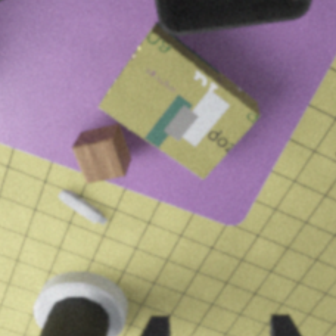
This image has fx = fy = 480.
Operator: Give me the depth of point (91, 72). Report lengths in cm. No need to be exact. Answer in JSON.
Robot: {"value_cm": 39}
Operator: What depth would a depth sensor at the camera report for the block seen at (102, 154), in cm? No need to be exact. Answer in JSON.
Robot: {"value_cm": 38}
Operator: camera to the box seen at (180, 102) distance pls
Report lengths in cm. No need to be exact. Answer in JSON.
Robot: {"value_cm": 36}
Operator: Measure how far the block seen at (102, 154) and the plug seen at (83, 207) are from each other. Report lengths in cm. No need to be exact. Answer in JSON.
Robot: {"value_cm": 8}
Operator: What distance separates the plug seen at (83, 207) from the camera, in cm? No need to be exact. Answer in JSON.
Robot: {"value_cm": 44}
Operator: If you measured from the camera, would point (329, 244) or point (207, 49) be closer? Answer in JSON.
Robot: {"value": "point (207, 49)"}
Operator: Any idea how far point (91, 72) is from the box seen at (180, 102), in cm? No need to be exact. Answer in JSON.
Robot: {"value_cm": 8}
